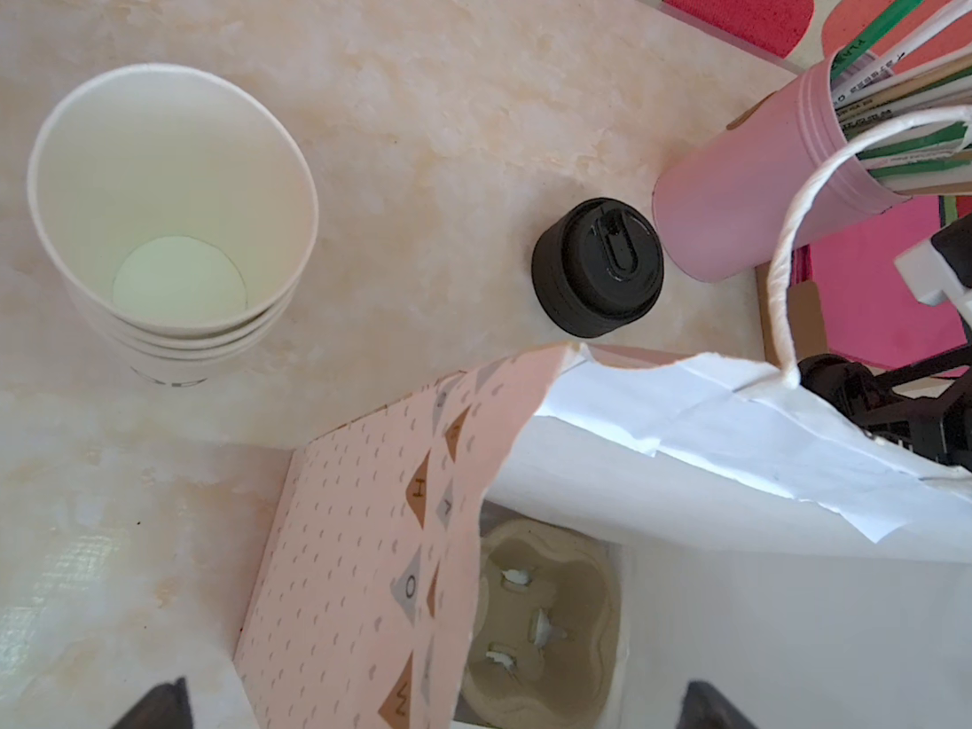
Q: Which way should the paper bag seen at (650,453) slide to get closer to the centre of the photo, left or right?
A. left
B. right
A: A
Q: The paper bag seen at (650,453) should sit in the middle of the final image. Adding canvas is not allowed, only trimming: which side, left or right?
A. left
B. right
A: A
